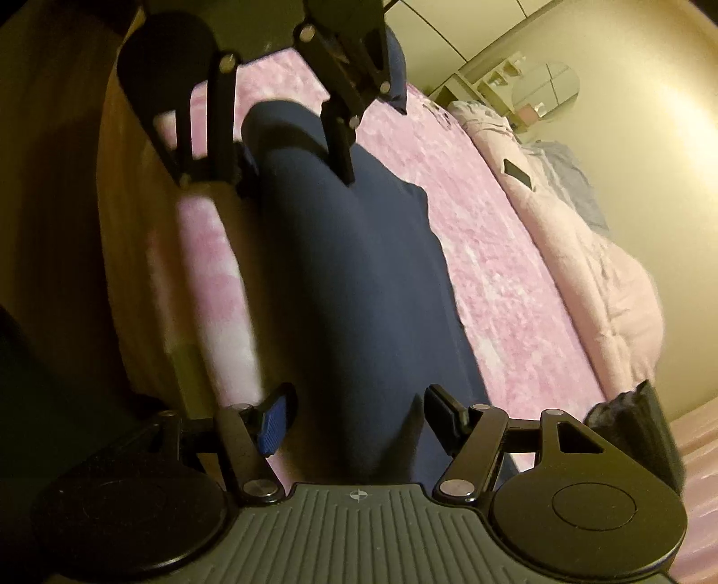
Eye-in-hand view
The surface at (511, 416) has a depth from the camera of 312 millimeters.
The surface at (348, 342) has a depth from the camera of 146 millimeters.
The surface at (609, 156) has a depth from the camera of 1342 millimeters.
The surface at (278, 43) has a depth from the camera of 119 millimeters.
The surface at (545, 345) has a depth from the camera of 511 millimeters.
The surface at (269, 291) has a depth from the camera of 167 millimeters.
